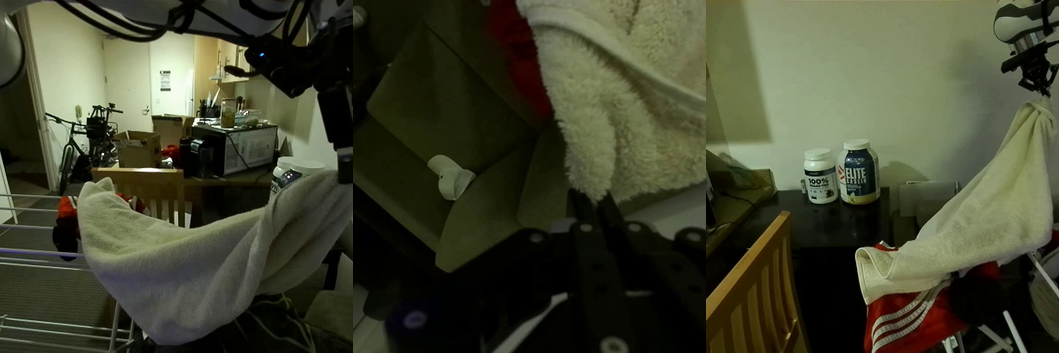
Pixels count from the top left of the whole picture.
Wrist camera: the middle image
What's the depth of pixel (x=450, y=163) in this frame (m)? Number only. 1.54
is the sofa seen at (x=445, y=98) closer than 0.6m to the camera No
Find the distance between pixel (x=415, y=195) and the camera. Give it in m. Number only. 1.54
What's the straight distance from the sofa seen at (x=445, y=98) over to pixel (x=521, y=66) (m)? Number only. 0.53
